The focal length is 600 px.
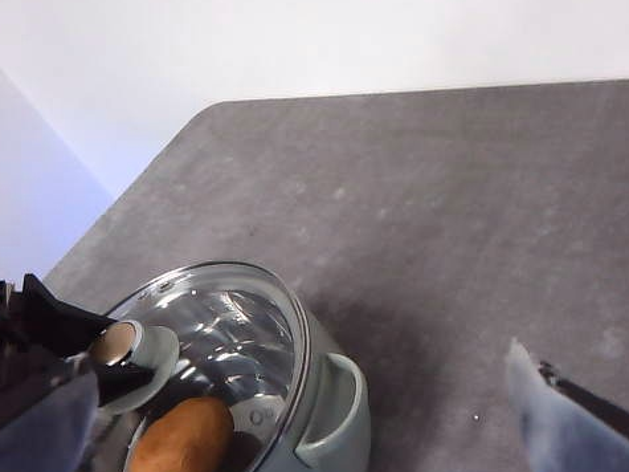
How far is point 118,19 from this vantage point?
1.053 metres

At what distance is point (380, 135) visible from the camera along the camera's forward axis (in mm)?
783

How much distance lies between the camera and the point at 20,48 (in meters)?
1.313

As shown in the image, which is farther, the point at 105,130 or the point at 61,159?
the point at 61,159

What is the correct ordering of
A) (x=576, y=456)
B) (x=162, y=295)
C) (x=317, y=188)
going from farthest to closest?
(x=317, y=188)
(x=162, y=295)
(x=576, y=456)

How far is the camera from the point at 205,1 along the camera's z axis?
0.910m

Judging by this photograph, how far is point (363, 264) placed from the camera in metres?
0.630

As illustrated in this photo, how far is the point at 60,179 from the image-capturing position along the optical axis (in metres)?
1.497

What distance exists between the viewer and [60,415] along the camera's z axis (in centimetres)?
10.7

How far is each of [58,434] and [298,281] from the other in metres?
0.549

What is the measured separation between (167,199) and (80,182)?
73.2 cm

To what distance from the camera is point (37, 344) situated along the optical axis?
390mm

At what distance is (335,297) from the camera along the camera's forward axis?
2.017 ft

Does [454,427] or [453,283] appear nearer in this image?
[454,427]

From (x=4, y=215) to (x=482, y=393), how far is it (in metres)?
1.310

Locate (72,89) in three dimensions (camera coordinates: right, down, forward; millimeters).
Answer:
(-537, -324, 1335)

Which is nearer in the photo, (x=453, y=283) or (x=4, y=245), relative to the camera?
(x=453, y=283)

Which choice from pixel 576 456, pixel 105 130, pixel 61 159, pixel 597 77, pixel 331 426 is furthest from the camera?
pixel 61 159

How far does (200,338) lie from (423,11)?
0.474m

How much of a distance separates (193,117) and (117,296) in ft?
1.634

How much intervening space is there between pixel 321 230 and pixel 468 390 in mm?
282

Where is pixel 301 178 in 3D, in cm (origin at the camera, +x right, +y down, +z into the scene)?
(-1.8, -7.6, 79.2)

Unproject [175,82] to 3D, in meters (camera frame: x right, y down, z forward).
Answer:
(-0.257, -0.282, 1.111)
